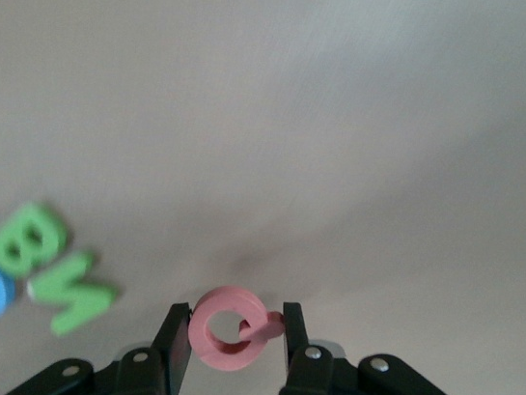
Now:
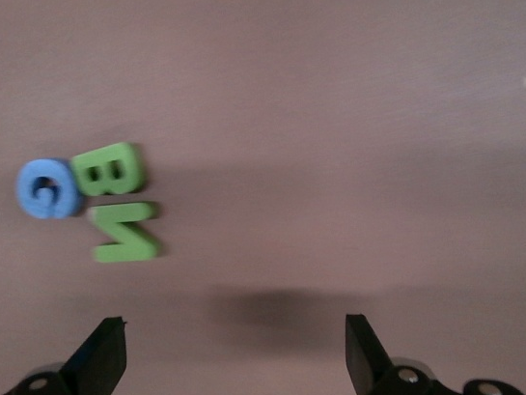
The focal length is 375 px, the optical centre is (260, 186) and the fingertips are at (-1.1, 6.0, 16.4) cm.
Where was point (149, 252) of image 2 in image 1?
[106, 299]
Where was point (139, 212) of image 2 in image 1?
[78, 267]
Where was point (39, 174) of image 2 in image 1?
out of view
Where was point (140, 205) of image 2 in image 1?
[76, 258]
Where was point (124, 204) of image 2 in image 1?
[59, 265]
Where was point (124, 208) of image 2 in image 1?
[61, 269]
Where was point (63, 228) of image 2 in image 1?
[10, 322]
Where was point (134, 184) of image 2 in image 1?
[58, 241]
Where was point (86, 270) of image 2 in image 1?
[55, 351]
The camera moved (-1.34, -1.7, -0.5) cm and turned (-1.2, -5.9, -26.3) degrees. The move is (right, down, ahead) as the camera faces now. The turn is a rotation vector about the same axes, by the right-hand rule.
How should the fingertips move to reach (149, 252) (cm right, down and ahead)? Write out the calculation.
In image 1: (106, 299)
Lens distortion: small
Without the rotation = (106, 299) rotated by (1.2, 5.9, 26.3) degrees = (118, 219)
Parallax in y = 219 − 252 = -33 px
Pixels from centre = 219 − 186 = 33 px
Depth = (focal length × move down − pixels from centre × move ahead) ÷ parallax = (375 × (-1.7) − 33 × (-0.5)) ÷ (-33) = (-637.5 − (-16.5)) ÷ (-33) = -621 ÷ (-33) = 18.8 cm
Right of the camera = (x − centre x) × depth ÷ focal length = (149 − 260) × 18.8 ÷ 375 = -5.6 cm
Down from the camera = (y − centre y) × depth ÷ focal length = (252 − 186) × 18.8 ÷ 375 = 3.3 cm
Offset = (right, down, depth) − fingertips = (-5.6, 3.3, 18.8) − (-1.1, 6.0, 16.4) = (-4.5, -2.7, 2.4) cm
Between the fingers? no
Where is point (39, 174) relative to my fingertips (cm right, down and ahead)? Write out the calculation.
In image 1: out of view, so can't triangulate
Depth by eye ≈ 18.4 cm
Right of the camera ≈ -11.0 cm
Down from the camera ≈ -0.6 cm
Offset = (right, down, depth) − fingertips = (-11.0, -0.6, 18.4) − (-1.1, 6.0, 16.4) = (-9.9, -6.6, 2.0) cm
Between the fingers? no
